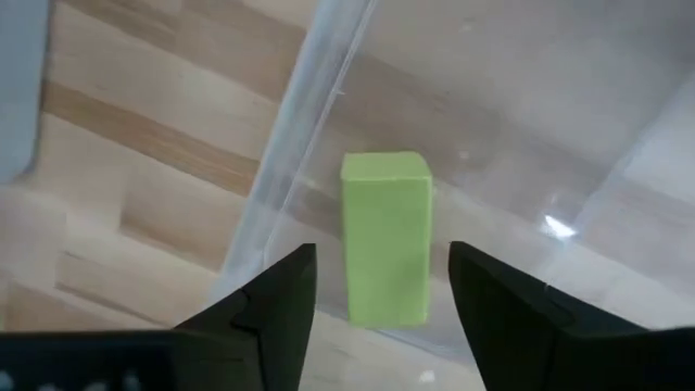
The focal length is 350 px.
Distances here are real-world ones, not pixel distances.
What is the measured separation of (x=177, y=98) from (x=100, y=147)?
4.4 centimetres

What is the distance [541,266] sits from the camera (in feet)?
0.552

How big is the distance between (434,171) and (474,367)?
123 mm

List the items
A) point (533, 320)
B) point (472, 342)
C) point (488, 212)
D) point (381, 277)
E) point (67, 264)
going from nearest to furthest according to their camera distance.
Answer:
1. point (533, 320)
2. point (472, 342)
3. point (381, 277)
4. point (488, 212)
5. point (67, 264)

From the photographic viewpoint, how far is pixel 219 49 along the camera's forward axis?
0.441 feet

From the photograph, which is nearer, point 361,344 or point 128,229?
point 128,229

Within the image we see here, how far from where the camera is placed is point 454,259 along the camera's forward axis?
102 millimetres

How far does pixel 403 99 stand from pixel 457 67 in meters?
0.023

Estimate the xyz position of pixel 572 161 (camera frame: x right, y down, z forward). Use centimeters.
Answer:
(9.2, -1.5, 14.7)

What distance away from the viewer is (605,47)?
130 millimetres

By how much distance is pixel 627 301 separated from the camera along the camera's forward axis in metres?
0.175

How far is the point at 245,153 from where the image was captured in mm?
151

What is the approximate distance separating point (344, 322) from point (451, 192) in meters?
0.090

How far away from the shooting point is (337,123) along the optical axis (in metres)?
0.144

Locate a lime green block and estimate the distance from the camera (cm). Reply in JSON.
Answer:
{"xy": [386, 239], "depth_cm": 12.6}

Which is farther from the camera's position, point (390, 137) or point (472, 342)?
point (390, 137)

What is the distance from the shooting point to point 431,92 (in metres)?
0.138

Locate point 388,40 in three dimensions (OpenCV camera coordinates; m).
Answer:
(0.012, -0.058, 0.131)
